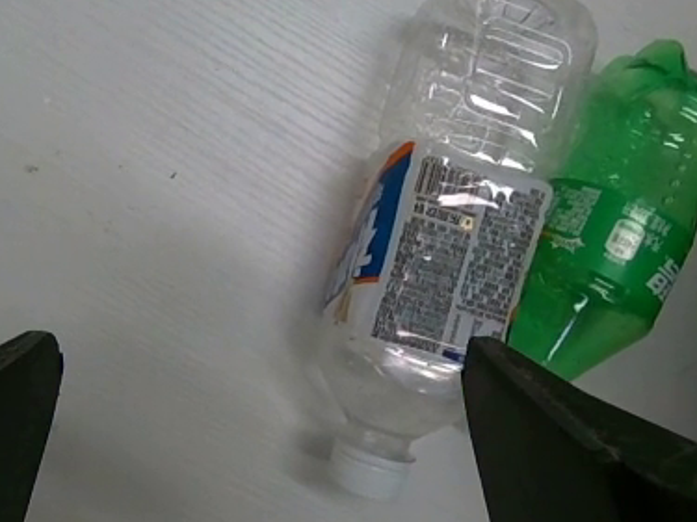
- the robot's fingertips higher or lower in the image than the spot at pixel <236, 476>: higher
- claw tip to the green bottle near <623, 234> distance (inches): 7
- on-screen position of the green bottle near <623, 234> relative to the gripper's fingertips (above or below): above
